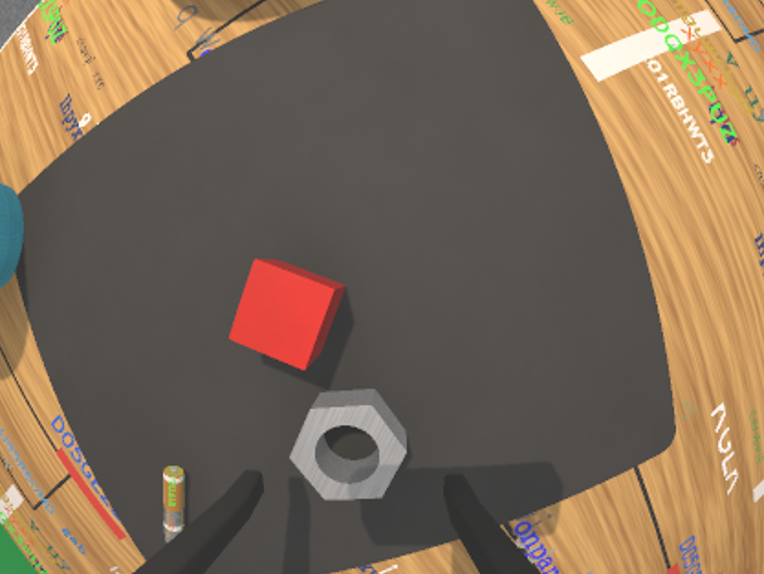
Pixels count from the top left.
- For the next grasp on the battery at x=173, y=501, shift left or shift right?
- Left
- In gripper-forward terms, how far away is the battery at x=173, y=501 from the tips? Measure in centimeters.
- 3.3 cm
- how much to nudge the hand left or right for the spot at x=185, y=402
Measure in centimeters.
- Left 7.8 cm
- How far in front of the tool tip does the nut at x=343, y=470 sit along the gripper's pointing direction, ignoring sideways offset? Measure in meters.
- 0.030 m
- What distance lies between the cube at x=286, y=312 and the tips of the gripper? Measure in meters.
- 0.060 m
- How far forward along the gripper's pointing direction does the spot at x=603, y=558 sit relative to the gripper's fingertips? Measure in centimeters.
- 3.6 cm
